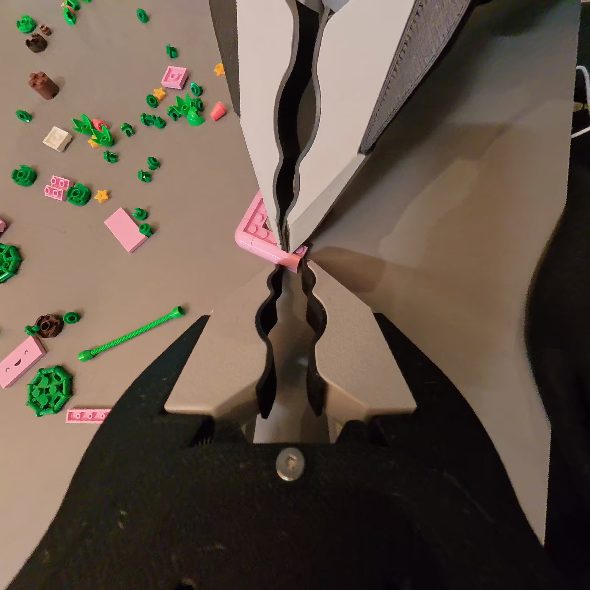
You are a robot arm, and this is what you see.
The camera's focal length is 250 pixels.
the tabletop @ (191, 281) camera distance	15.9 cm
depth to the spot at pixel (105, 235)	17.4 cm
the spot at pixel (227, 53) camera distance	9.7 cm
